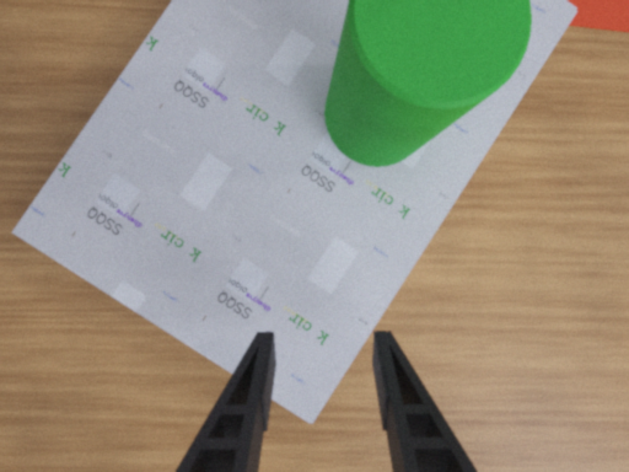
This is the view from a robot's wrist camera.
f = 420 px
the book @ (256, 189) distance from lens = 0.142 metres
sensor-to-cylinder @ (418, 70) distance = 0.080 metres
viewer distance to the spot at pixel (596, 438) = 0.158 metres
estimated 3D distance, the cylinder @ (418, 70) to the book @ (256, 189) = 0.076 metres
spatial distance the spot at pixel (197, 381) to the spot at pixel (520, 78) = 0.158 metres
the spot at pixel (323, 392) depth from viewpoint = 0.142 metres
